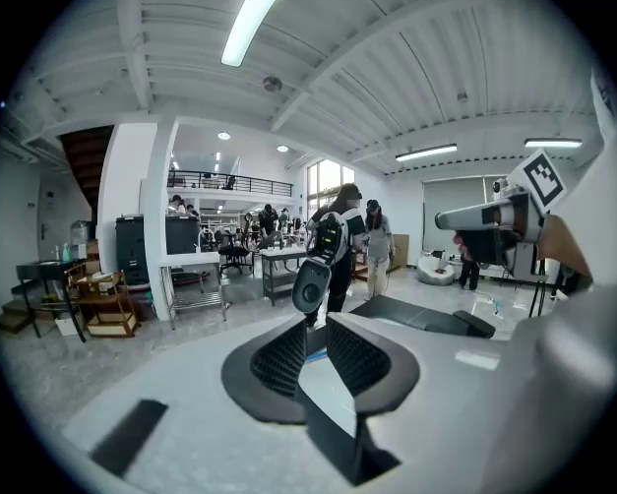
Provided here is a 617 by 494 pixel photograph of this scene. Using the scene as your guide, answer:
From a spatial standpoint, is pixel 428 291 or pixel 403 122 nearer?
pixel 403 122

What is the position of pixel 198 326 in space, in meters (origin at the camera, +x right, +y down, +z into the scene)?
(-1.298, 0.939, 1.423)

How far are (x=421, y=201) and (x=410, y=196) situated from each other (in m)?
0.358

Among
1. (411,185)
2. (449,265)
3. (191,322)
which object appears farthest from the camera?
(411,185)

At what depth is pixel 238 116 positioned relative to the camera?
162.9cm

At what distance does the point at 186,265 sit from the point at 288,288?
1.507 metres

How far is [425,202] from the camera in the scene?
3549 mm

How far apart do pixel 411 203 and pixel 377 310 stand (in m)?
4.464

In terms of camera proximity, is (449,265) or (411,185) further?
(411,185)

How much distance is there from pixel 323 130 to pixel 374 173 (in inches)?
87.93

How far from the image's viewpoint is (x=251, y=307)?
200.8cm

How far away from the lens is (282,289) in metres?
2.327

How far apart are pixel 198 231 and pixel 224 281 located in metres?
0.872

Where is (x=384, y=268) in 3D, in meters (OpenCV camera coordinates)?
(1.173, 0.335, 2.153)

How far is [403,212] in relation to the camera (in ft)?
13.117

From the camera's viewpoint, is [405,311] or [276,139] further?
[276,139]

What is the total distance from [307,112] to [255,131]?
836 mm

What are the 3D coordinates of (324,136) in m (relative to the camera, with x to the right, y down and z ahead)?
(0.285, -2.076, 2.389)

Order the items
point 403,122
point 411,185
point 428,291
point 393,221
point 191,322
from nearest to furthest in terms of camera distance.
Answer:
1. point 191,322
2. point 403,122
3. point 428,291
4. point 411,185
5. point 393,221

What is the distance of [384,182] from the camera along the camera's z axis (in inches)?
165.73

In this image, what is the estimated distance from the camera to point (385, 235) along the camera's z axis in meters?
2.060

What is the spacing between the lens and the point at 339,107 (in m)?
1.620

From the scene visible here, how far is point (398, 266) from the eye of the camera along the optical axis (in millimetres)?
4145
